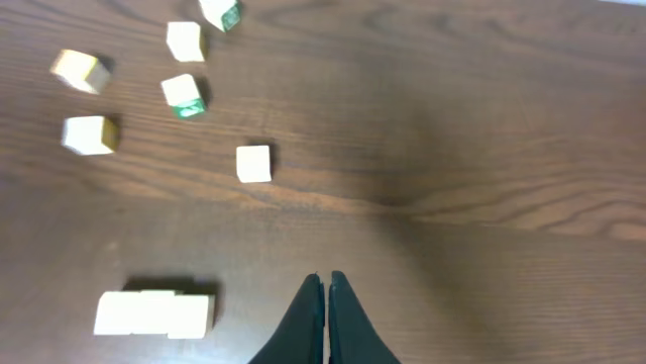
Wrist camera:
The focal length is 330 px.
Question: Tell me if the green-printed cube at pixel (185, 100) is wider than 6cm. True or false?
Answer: false

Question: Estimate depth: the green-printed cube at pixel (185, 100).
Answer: approx. 0.338m

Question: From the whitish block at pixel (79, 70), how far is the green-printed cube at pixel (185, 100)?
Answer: approx. 0.117m

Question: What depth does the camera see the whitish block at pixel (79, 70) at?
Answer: approx. 0.339m

